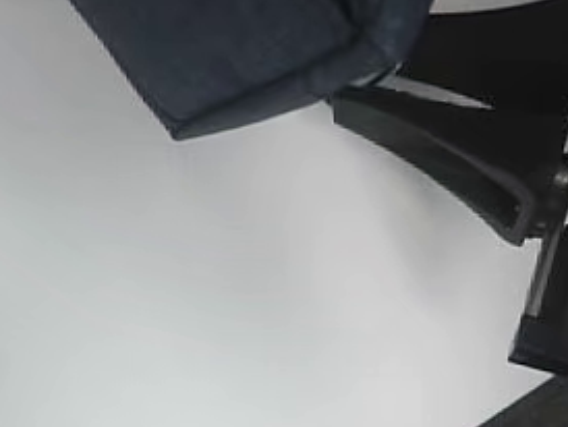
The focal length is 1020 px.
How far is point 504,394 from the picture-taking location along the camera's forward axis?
1.361 feet

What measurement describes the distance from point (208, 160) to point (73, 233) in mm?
54

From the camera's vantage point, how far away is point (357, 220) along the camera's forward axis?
1.287 feet

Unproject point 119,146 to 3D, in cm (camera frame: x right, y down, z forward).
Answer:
(-5.7, -2.3, 36.1)

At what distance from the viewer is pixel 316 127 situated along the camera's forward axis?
0.39 m

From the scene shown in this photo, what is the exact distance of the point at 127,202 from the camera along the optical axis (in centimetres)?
36.3

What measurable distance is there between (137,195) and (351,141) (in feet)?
0.28

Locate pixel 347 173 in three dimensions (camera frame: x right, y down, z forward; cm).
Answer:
(2.4, -1.5, 39.0)

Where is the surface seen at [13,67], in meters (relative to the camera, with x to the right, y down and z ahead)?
(-0.088, -0.047, 0.350)

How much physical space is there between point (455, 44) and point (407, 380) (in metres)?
0.14

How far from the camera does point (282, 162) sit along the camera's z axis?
382 millimetres

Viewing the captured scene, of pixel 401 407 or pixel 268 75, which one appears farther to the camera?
pixel 401 407

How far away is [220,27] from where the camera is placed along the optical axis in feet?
0.93

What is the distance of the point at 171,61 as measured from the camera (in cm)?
31.5

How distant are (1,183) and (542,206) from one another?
180 millimetres

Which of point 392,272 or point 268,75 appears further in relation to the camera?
point 392,272

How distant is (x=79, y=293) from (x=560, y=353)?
0.17 meters

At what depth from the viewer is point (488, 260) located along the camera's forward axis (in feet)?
1.35

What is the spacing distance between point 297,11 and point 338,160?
138 mm

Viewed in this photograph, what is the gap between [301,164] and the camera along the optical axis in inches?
15.13
